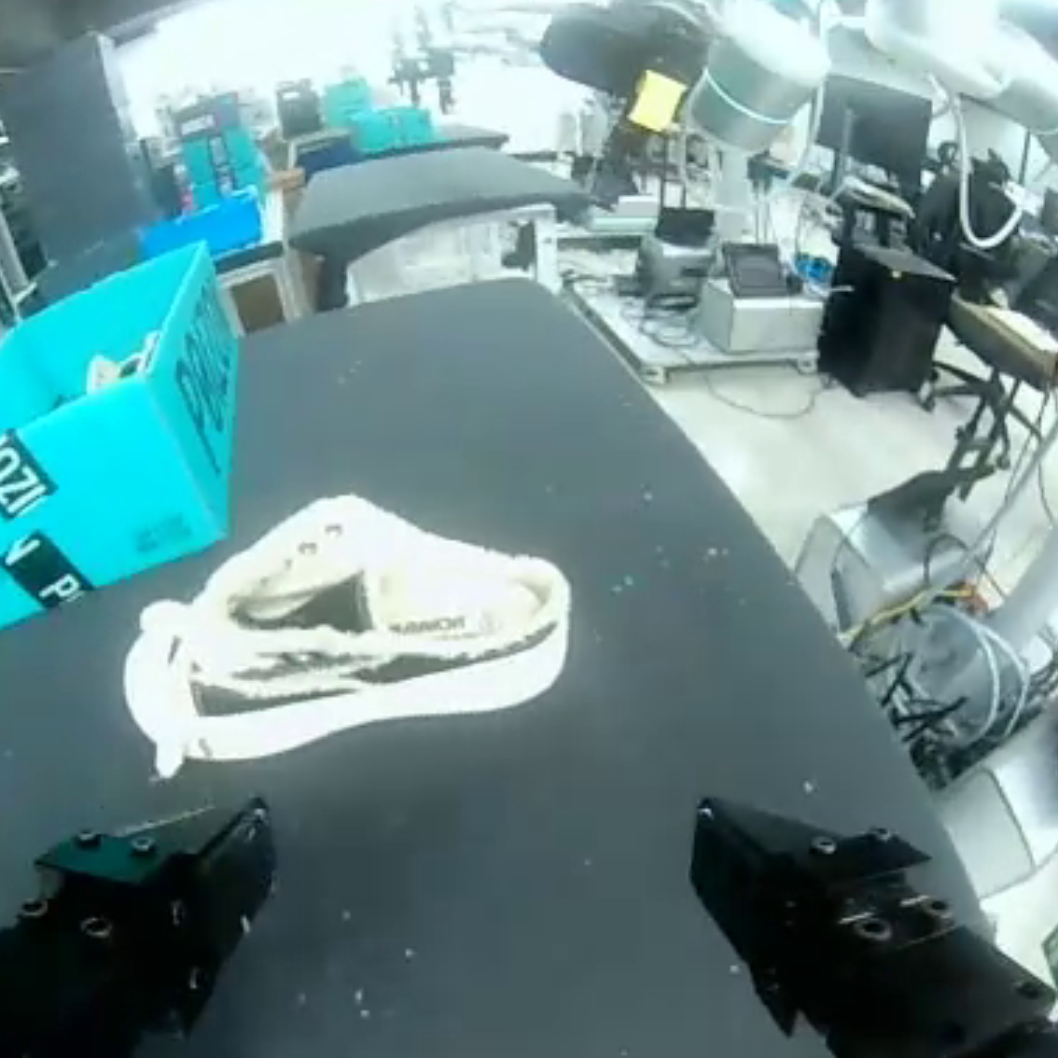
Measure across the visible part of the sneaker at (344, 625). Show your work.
Physical size ~ 12.3 cm
Edges: (319, 501), (364, 723)
Size in pixels = sqrt((364 - 319)**2 + (723 - 501)**2) = 227 px
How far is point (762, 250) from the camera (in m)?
1.632
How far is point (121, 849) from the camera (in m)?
0.074
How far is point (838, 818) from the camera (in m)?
0.263
